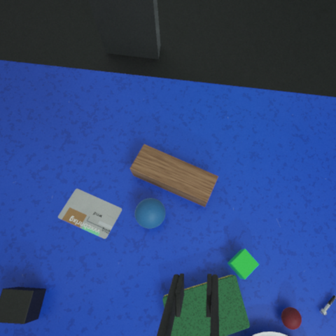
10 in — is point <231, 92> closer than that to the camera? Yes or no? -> No.
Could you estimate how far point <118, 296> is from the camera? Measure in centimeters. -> 42.4 cm.
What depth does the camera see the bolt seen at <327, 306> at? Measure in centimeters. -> 39.1 cm.
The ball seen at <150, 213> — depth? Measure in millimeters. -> 417 mm.
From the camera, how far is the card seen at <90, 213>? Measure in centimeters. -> 46.9 cm.
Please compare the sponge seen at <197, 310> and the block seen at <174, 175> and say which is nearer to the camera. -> The sponge.
